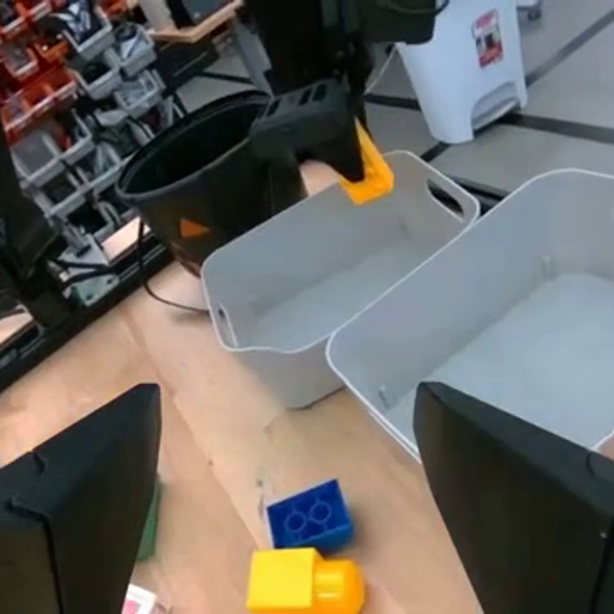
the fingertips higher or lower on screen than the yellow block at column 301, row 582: Higher.
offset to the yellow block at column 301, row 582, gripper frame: 2 cm right, 18 cm down, 12 cm forward.
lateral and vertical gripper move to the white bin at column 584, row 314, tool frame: 21 cm right, 7 cm down.
